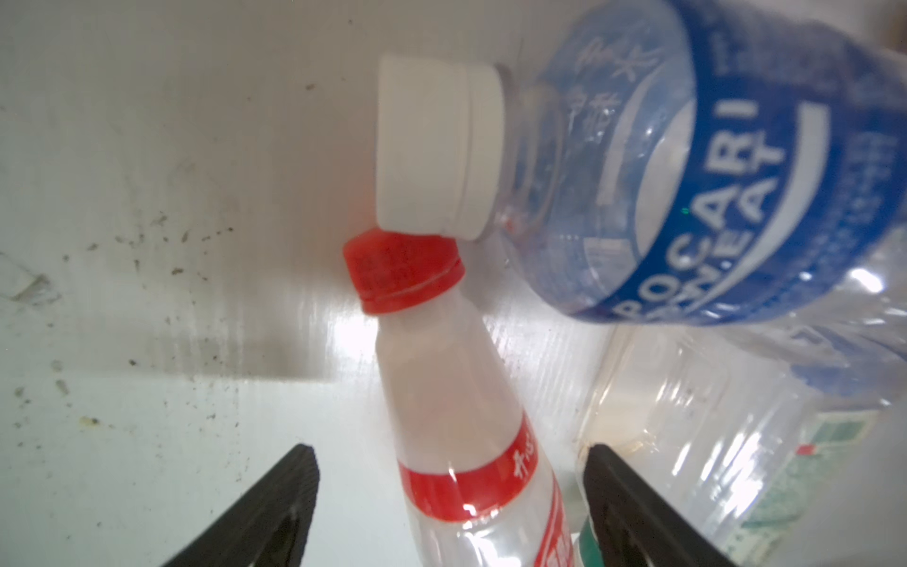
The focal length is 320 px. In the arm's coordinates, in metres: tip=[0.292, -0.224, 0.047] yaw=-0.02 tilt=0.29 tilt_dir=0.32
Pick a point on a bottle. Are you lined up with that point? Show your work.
Bottle: at (476, 475)
Going straight down, the gripper lands at: (452, 461)
Offset right in the picture ~ 0.003 m
Offset up in the picture ~ 0.007 m (measured in the arm's xy plane; from this camera angle, the point appears below the landing spot)
Picture right, in the arm's axes = (cos(yaw), sin(yaw)) = (cos(-0.02), sin(-0.02)) = (1.000, -0.020)
Picture up, in the arm's axes = (-sin(yaw), cos(yaw)) = (0.020, 1.000)
Move = offset right * picture right + offset up * picture up = 0.003 * (1.000, -0.020) + 0.007 * (0.020, 1.000) = (0.003, 0.007) m
Target = tip + move = (0.292, -0.224) + (0.003, 0.007) = (0.295, -0.217) m
Length of the move = sqrt(0.003**2 + 0.007**2) = 0.008 m
Lined up (within 0.02 m)? 0.008 < 0.02, so yes
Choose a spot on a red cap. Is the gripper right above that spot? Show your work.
Red cap: at (404, 268)
Going straight down, the gripper lands at: (452, 461)
Offset right in the picture ~ -0.011 m
Offset up in the picture ~ 0.058 m
Picture right, in the arm's axes = (cos(yaw), sin(yaw)) = (cos(-0.02), sin(-0.02)) = (1.000, -0.020)
Picture up, in the arm's axes = (-sin(yaw), cos(yaw)) = (0.020, 1.000)
Move = offset right * picture right + offset up * picture up = -0.011 * (1.000, -0.020) + 0.058 * (0.020, 1.000) = (-0.010, 0.058) m
Target = tip + move = (0.292, -0.224) + (-0.010, 0.058) = (0.282, -0.166) m
Length of the move = sqrt((-0.010)**2 + 0.058**2) = 0.059 m
Lined up (within 0.02 m)? 0.059 >= 0.02, so no
